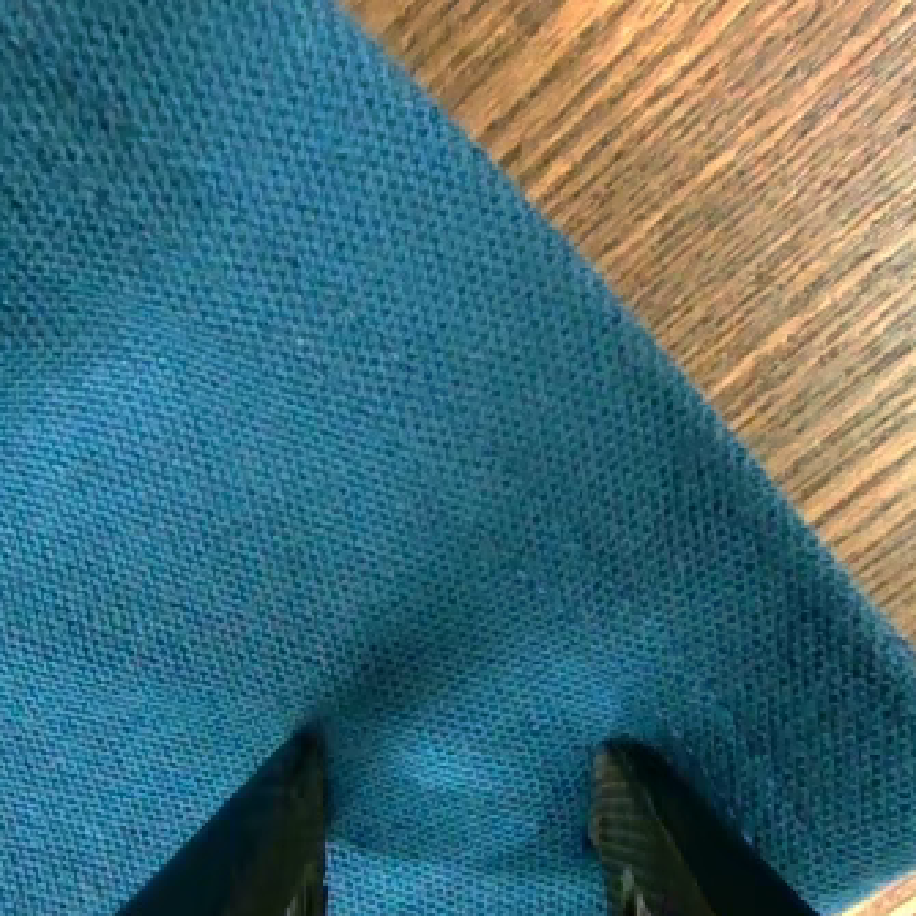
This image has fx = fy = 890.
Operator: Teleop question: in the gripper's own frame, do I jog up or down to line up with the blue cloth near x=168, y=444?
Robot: up
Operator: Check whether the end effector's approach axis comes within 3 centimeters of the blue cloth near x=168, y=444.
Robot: no
